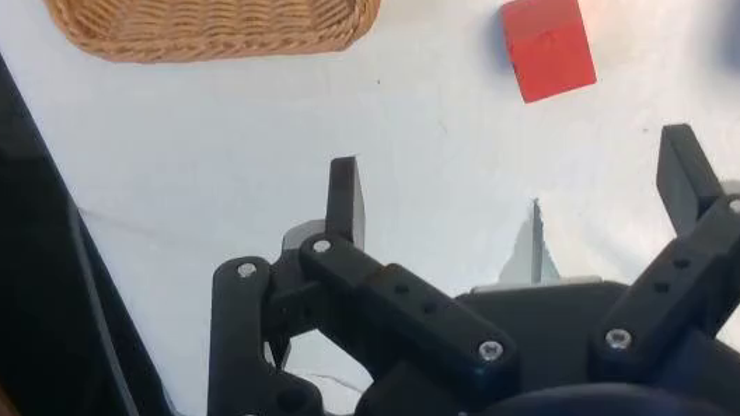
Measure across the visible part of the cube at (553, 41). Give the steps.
Physical span: about 4.8 cm
Edge pixels: (508, 53), (585, 33)
Apparent span = sqrt((585 - 508)^2 + (53 - 33)^2) = 80 px
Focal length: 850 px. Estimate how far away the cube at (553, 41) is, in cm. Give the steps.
Distance = focal length * physical span / apparent span = 850 * 4.8 / 80 = 51.0 cm
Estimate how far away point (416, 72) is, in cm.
60.8
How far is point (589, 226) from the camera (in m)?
0.714
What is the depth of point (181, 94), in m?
0.625
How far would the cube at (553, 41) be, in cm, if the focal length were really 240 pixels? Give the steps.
Distance = focal length * physical span / apparent span = 240 * 4.8 / 80 = 14.4 cm
